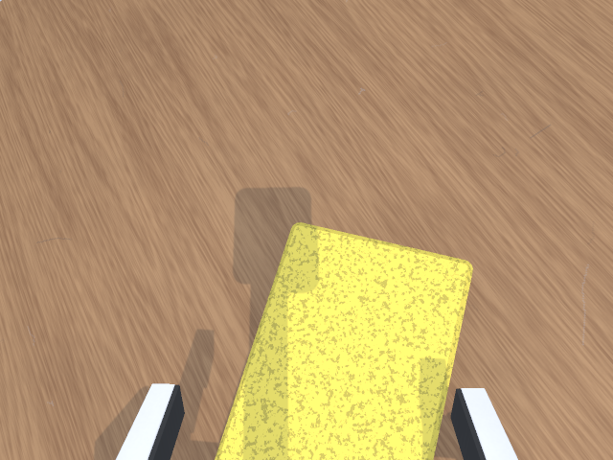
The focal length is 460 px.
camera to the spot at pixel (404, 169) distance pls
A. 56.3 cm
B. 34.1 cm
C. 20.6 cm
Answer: C
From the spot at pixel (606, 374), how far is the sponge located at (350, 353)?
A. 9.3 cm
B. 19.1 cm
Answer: A
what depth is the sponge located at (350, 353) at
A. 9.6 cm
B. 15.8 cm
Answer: B
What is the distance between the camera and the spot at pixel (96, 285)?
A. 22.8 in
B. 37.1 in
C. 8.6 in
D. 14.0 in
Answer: C
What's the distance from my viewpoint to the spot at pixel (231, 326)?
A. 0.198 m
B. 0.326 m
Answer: A
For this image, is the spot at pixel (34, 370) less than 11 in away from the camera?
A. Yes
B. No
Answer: A
